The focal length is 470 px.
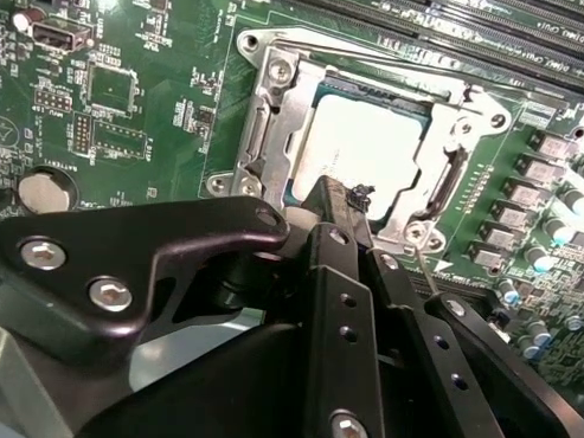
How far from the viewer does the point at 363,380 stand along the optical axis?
0.07 metres

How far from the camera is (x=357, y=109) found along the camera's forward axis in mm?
164

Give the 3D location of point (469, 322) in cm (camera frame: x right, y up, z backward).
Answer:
(4.3, -2.5, -11.2)

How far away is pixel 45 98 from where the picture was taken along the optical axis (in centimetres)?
17.5

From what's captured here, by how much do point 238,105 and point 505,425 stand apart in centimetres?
13.2

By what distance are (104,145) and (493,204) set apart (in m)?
0.16

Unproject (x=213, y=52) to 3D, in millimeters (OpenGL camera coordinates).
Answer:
(-27, 58, -165)

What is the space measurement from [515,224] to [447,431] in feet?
0.45

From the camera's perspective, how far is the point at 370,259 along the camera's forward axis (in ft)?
0.41

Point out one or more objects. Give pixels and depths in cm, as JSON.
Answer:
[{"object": "dull silver square cpu", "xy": [361, 147], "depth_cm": 17.1}]

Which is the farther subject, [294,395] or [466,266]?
[466,266]

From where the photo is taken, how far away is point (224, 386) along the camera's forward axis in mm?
70

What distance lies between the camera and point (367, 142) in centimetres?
17.0

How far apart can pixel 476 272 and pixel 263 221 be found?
133 millimetres

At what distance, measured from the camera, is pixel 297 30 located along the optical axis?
0.523 feet

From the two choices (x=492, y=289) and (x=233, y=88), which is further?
(x=492, y=289)

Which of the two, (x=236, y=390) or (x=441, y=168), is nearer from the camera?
(x=236, y=390)

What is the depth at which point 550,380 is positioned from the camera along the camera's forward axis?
23.7 cm
